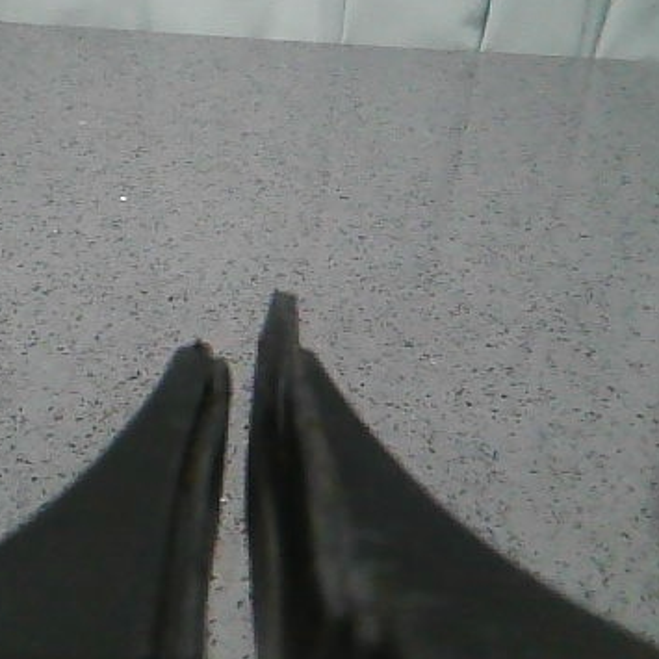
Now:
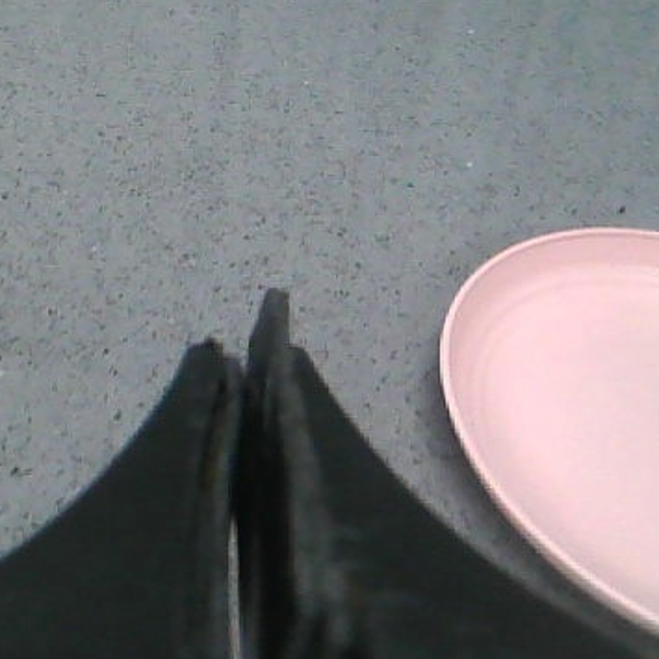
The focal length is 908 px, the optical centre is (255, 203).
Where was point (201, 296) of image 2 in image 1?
[442, 396]
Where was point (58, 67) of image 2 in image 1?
[304, 170]
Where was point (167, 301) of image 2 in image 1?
[410, 395]
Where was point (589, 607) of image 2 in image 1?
out of view
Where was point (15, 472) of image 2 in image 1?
hidden
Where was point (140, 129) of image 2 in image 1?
[381, 232]
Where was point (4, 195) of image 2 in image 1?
[253, 278]
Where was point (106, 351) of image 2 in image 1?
hidden
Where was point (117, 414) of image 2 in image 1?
hidden
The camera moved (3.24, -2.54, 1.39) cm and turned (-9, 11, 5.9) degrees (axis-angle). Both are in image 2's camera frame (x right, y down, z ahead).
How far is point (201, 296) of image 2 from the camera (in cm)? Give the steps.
In image 1: (442, 396)
Lens distortion: small
With the camera's turn undone = (442, 396) rotated by (9, -11, -5.9) degrees = (274, 237)
Parallax in x = 274 - 201 = 73 px
Pixels from centre = 274 - 255 = 19 px
Depth = (focal length * move right - pixels from centre * move ahead) / parallax = (908 * 3.24 - 19 * 1.39) / 73 = (2941.92 - 26.41) / 73 = 2915.51 / 73 = 39.9 cm
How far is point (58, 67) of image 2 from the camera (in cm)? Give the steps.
In image 1: (304, 170)
Lens distortion: small
With the camera's turn undone = (304, 170) rotated by (9, -11, -5.9) degrees = (117, 28)
Parallax in x = 117 - 58 = 59 px
Pixels from centre = 117 - 255 = -138 px
Depth = (focal length * move right - pixels from centre * move ahead) / parallax = (908 * 3.24 - (-138) * 1.39) / 59 = (2941.92 - (-191.82)) / 59 = 3133.74 / 59 = 53.1 cm
